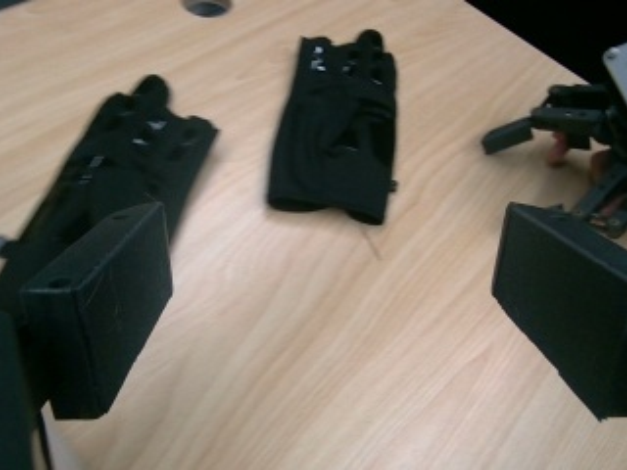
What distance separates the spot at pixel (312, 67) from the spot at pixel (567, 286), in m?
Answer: 0.34 metres.
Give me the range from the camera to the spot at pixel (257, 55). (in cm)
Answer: 39 centimetres.
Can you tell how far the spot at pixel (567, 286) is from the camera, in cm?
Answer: 8 centimetres.
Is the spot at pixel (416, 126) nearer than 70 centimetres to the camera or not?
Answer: Yes.
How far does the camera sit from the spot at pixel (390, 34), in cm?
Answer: 45 centimetres.
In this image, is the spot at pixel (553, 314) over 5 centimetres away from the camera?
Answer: Yes.
